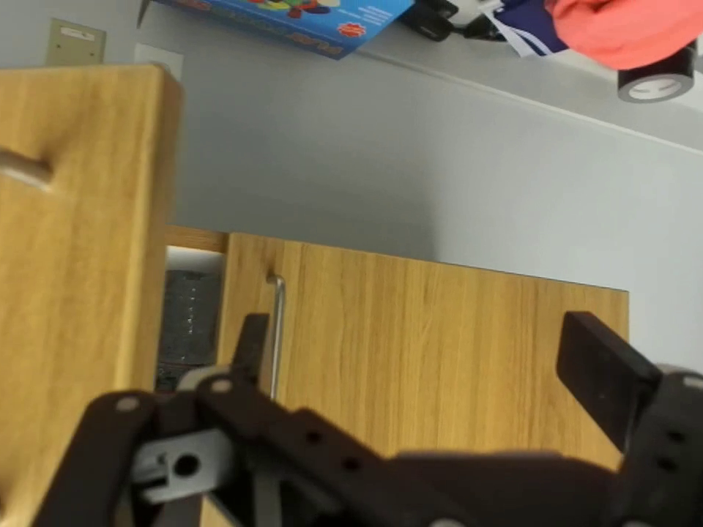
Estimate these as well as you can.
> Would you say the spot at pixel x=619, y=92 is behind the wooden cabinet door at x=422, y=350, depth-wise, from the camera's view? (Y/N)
Y
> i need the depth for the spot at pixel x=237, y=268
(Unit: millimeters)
approx. 425 millimeters
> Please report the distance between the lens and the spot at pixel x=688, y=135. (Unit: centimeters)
approx. 121.5 centimeters
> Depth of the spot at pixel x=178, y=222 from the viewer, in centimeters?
approx. 76.0 centimeters
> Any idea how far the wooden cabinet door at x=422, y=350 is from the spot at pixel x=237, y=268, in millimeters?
approx. 188 millimeters
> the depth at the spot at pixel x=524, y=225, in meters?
approx. 1.041 meters
